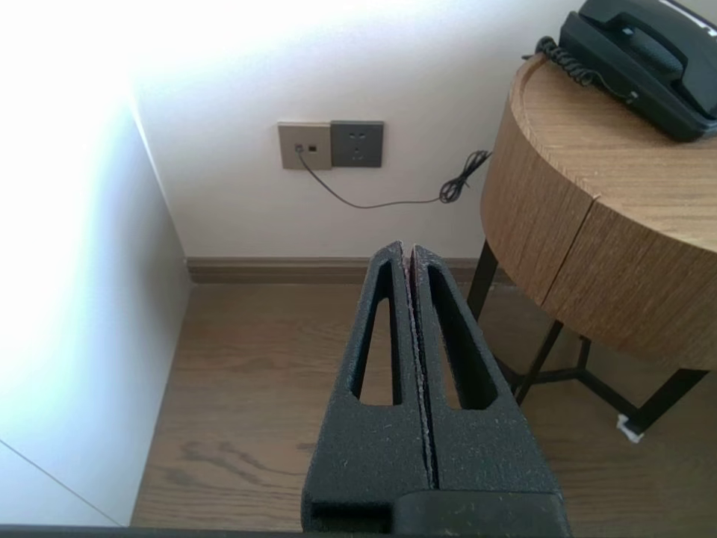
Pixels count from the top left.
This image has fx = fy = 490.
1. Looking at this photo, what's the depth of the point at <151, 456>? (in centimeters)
Around 85.4 centimeters.
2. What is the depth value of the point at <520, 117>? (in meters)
Around 0.484 meters.
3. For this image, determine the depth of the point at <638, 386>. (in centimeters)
Around 93.6 centimeters.
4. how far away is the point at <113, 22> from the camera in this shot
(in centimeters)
Around 68.3 centimeters.
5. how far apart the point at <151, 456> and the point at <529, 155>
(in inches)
Around 31.2 inches.
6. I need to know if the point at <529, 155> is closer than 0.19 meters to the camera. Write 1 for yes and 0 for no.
0
